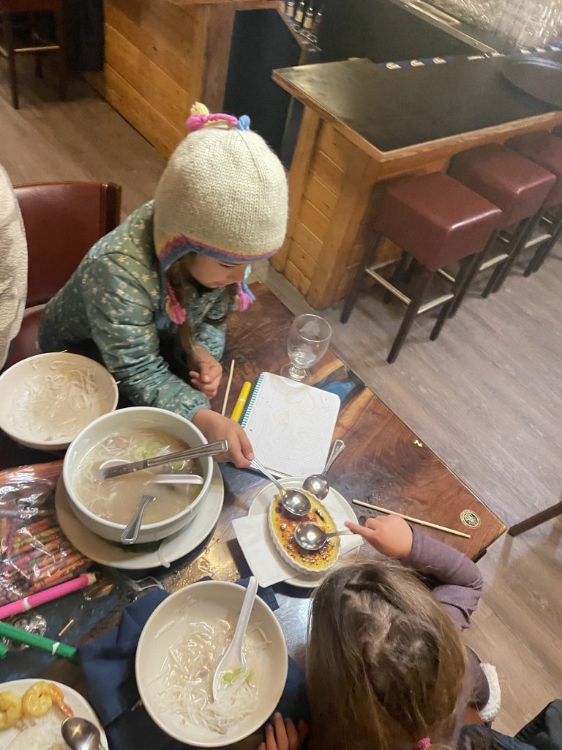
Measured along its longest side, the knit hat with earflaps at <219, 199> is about 285 mm.
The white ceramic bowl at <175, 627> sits 833 mm from the camera.
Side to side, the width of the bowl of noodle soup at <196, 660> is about 173 mm.
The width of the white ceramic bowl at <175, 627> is 175 mm.
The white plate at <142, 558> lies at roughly 864 mm from the camera.
